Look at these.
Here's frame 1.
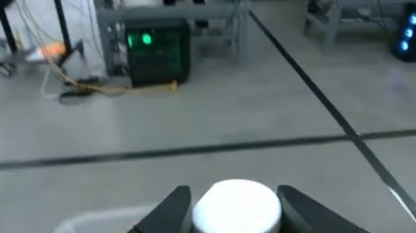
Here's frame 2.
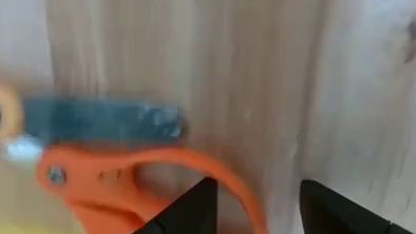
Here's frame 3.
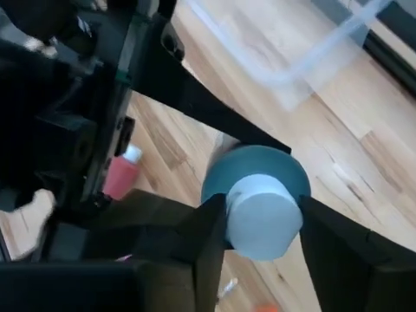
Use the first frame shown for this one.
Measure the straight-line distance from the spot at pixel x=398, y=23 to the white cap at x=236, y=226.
407 cm.
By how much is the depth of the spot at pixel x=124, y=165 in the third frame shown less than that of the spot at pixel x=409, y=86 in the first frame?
248 cm.
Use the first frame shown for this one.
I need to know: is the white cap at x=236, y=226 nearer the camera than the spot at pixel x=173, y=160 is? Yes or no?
Yes.
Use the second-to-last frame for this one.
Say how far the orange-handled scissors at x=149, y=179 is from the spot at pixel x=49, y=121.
4 cm.
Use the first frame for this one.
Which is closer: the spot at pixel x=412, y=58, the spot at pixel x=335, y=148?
The spot at pixel x=335, y=148.
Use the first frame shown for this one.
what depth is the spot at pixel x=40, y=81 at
301 cm.
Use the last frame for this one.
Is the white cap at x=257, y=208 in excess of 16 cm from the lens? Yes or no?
No.
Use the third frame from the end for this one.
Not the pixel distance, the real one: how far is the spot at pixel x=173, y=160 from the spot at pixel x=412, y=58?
274 cm.
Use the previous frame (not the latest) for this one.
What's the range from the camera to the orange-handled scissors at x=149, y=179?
11 cm.
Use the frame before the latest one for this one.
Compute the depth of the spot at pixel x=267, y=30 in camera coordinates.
9 cm.
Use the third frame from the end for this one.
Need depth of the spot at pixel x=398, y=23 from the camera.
352 cm.
